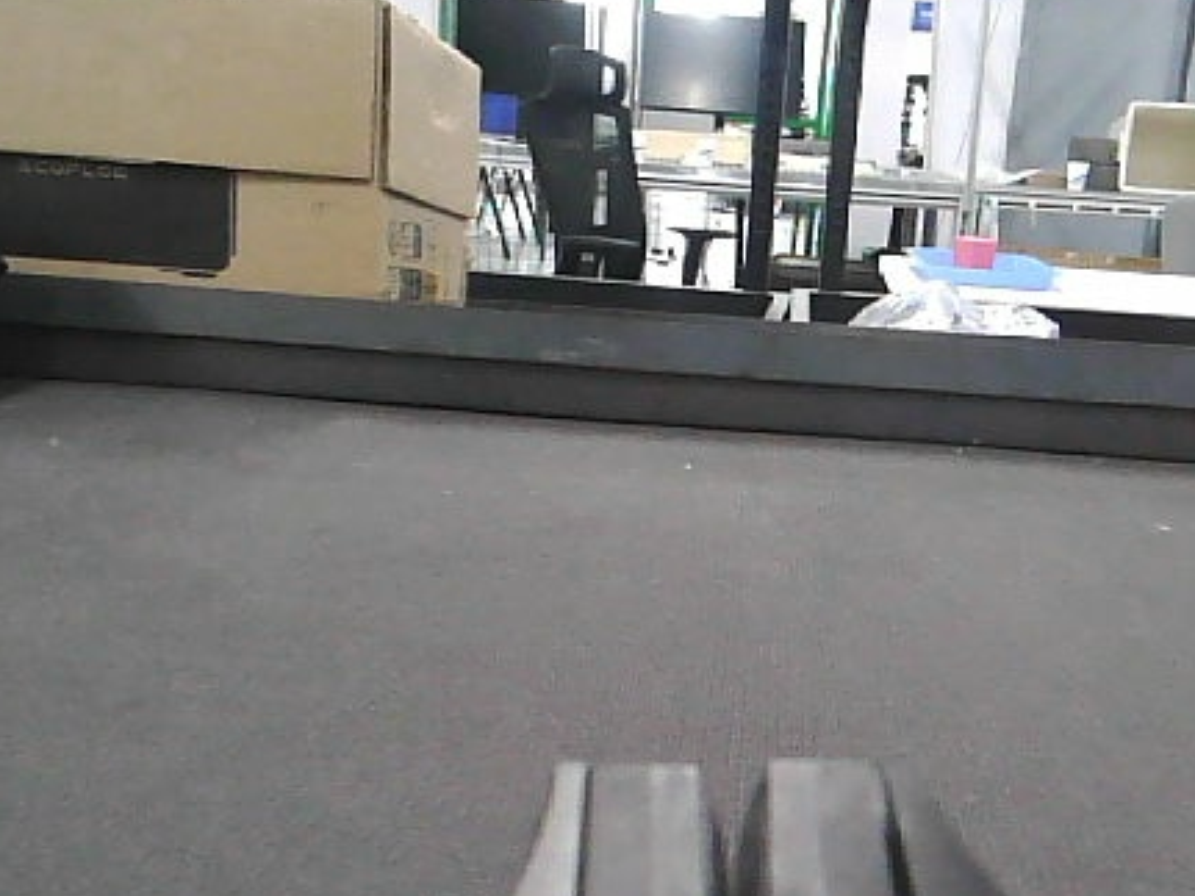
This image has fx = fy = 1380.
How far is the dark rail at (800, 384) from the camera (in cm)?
99.7
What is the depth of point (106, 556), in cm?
68.3
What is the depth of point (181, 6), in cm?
98.1
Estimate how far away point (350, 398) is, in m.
1.024
